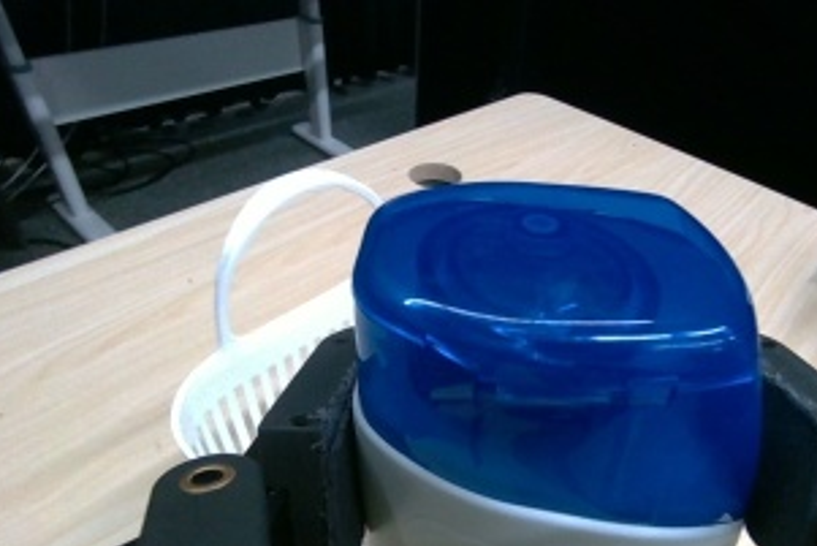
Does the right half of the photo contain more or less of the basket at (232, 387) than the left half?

less

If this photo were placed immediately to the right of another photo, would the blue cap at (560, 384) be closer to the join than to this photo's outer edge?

no

